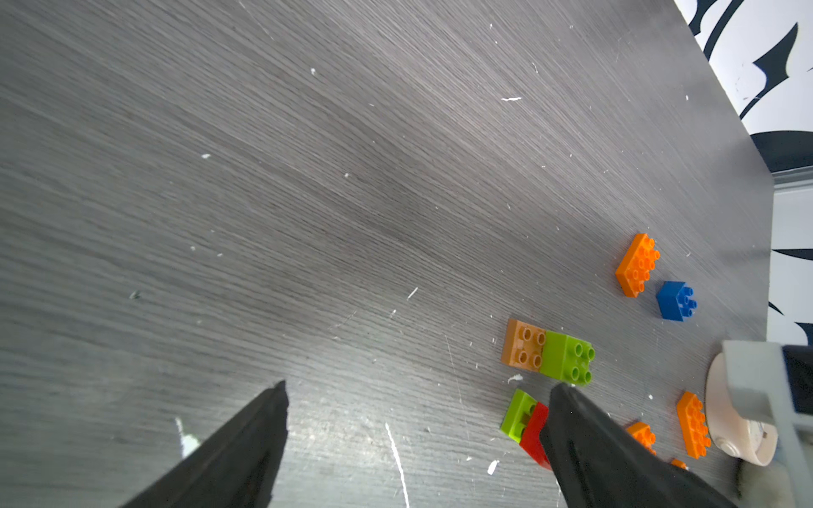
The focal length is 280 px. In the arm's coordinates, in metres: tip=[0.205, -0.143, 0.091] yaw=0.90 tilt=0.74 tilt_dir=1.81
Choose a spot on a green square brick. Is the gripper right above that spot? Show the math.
Green square brick: at (568, 355)
Where the gripper would land: (345, 350)
Error right in the image: about 0.161 m
Error up in the image: about -0.016 m
Image right, in the arm's axes = (cos(yaw), sin(yaw)) = (cos(0.90), sin(0.90)) = (0.622, 0.783)
Image up, in the arm's axes = (-sin(yaw), cos(yaw)) = (-0.783, 0.622)
Move = error right * image right + error up * image up = 0.161 * (0.622, 0.783) + (-0.016) * (-0.783, 0.622) = (0.113, 0.116) m
Goal = tip + move = (0.205, -0.143) + (0.113, 0.116) = (0.318, -0.027) m
Length of the move = sqrt(0.113^2 + 0.116^2) = 0.162 m
Lined up (within 0.02 m)? 0.162 >= 0.02, so no
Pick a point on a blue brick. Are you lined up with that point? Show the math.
Blue brick: at (676, 302)
Where the gripper would land: (345, 350)
Error right in the image: about 0.372 m
Error up in the image: about 0.011 m
Image right, in the arm's axes = (cos(yaw), sin(yaw)) = (cos(0.90), sin(0.90)) = (0.622, 0.783)
Image up, in the arm's axes = (-sin(yaw), cos(yaw)) = (-0.783, 0.622)
Move = error right * image right + error up * image up = 0.372 * (0.622, 0.783) + 0.011 * (-0.783, 0.622) = (0.223, 0.298) m
Goal = tip + move = (0.205, -0.143) + (0.223, 0.298) = (0.428, 0.155) m
Length of the move = sqrt(0.223^2 + 0.298^2) = 0.372 m
Lined up (within 0.02 m)? 0.372 >= 0.02, so no
